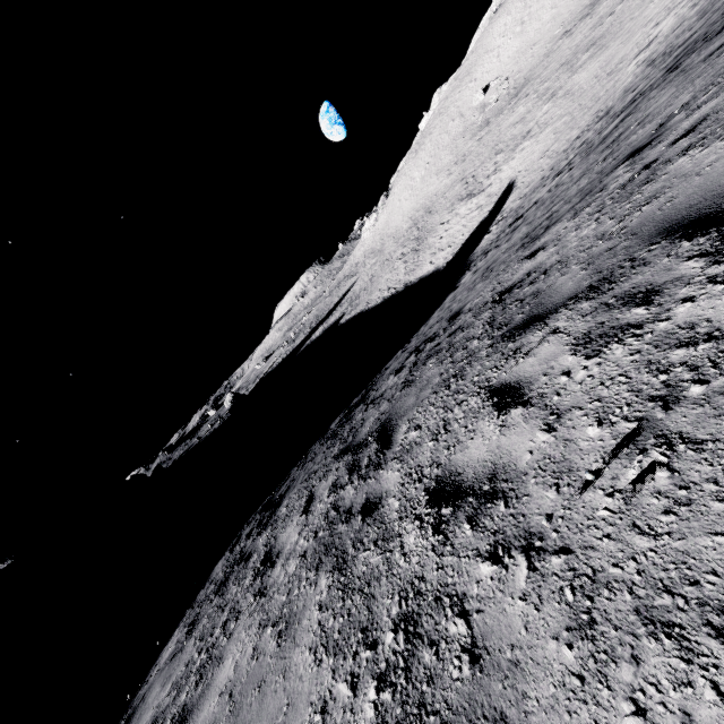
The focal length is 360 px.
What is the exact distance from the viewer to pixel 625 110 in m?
11.4

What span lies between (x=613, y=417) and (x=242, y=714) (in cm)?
383

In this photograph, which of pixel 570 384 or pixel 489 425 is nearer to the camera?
pixel 570 384

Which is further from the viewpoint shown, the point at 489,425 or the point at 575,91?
the point at 575,91

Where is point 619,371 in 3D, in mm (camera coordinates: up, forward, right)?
(-63, 2354, 1673)

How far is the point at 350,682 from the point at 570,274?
171 inches

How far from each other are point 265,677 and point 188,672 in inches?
106

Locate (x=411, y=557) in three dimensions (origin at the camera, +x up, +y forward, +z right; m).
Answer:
(-1.55, 2.87, 0.39)

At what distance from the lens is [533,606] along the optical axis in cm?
179

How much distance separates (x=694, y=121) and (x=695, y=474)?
16.8 ft

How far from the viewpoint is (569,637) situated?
157 centimetres

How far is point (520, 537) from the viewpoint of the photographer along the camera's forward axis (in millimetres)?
2123

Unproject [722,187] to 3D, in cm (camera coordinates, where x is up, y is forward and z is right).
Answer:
(136, 282, 281)

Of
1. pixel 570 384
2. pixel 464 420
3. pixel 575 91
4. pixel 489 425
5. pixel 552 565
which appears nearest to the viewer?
pixel 552 565

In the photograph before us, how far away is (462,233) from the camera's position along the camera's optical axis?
1340 inches

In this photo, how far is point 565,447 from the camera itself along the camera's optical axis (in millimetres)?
2307

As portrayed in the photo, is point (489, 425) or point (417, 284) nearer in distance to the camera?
point (489, 425)

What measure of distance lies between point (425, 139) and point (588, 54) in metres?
48.1

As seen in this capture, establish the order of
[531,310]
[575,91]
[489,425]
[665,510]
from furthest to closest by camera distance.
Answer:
[575,91]
[531,310]
[489,425]
[665,510]

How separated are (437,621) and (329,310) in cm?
7712

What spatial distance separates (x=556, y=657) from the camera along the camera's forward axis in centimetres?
156

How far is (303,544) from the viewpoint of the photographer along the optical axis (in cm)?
484

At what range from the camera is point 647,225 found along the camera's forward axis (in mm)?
3420
